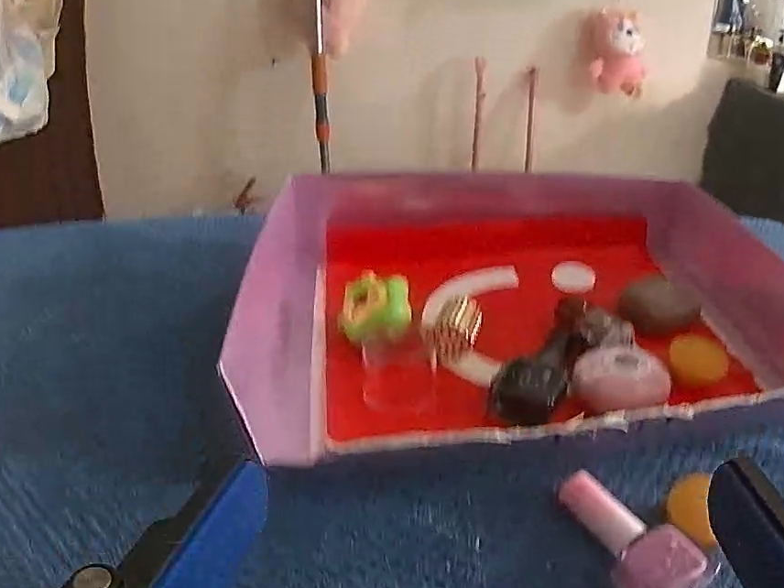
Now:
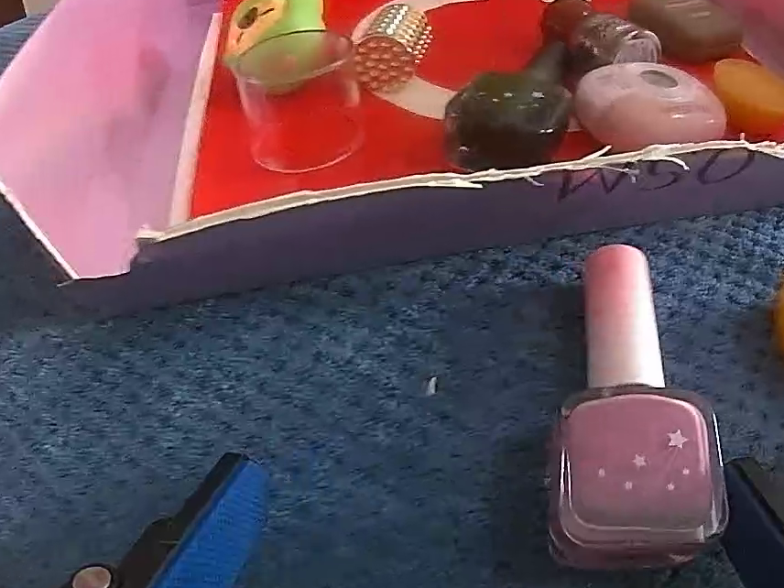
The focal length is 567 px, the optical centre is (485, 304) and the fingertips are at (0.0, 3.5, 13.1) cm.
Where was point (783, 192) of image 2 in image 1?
[707, 432]
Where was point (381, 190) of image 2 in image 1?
[458, 441]
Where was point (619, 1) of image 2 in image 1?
[613, 286]
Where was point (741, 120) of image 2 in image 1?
[683, 384]
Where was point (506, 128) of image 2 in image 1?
[526, 400]
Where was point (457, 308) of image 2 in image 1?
[494, 497]
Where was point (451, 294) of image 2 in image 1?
[490, 488]
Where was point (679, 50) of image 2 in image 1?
[649, 331]
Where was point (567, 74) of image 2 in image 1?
[568, 357]
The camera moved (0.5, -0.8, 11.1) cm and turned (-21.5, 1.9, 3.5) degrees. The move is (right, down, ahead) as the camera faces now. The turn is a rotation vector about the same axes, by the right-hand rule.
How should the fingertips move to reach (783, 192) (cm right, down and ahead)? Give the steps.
Same point in image 1: (707, 432)
Lens distortion: too large to triangulate
Estimated depth ≈ 16.8 cm
Right of the camera ≈ 10.0 cm
Down from the camera ≈ -3.7 cm
Offset = (right, down, depth) - fingertips = (10.0, -3.7, 16.8) - (0.0, 3.5, 13.1) = (10.0, -7.2, 3.7) cm
Between the fingers? no
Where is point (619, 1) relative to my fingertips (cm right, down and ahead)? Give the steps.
Same point in image 1: (613, 286)
Lens distortion: too large to triangulate
Estimated depth ≈ 26.8 cm
Right of the camera ≈ 7.3 cm
Down from the camera ≈ -16.3 cm
Offset = (right, down, depth) - fingertips = (7.3, -16.3, 26.8) - (0.0, 3.5, 13.1) = (7.3, -19.8, 13.7) cm
Between the fingers? no
